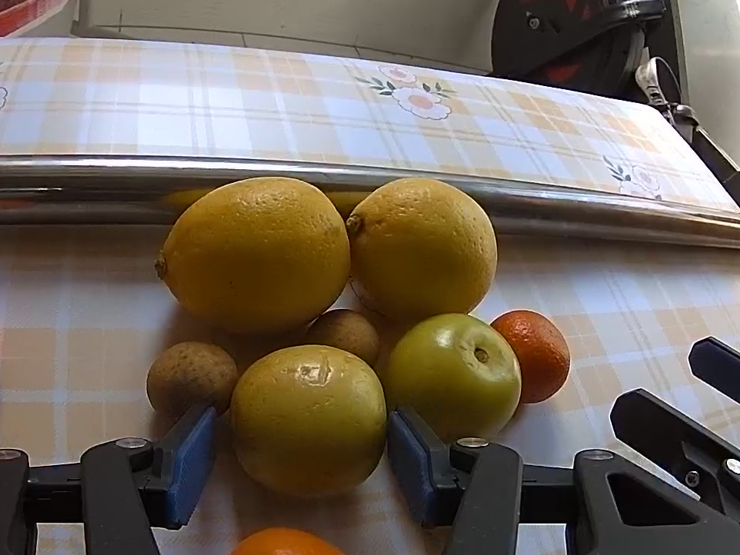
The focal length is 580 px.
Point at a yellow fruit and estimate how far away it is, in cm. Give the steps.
Pixel: (257, 256)
Opposite edges: (156, 259), (348, 252)
Span in the image = sqrt((348 - 156)**2 + (259 - 252)**2) = 192 px
Physical span ~ 6.4 cm
Distance = focal length * physical span / span in the image = 580 * 6.4 / 192 = 19.3 cm
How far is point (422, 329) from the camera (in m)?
0.184
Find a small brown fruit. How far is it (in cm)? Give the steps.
Pixel: (342, 329)
Opposite edges: (315, 321), (380, 345)
Span in the image = sqrt((380 - 315)**2 + (345 - 321)**2) = 69 px
Physical span ~ 2.4 cm
Distance = focal length * physical span / span in the image = 580 * 2.4 / 69 = 20.2 cm
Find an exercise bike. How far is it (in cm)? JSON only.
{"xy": [585, 16], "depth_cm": 97.5}
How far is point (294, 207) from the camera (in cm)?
18.4
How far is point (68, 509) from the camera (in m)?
0.088
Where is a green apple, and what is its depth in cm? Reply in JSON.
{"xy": [453, 367], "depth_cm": 17.4}
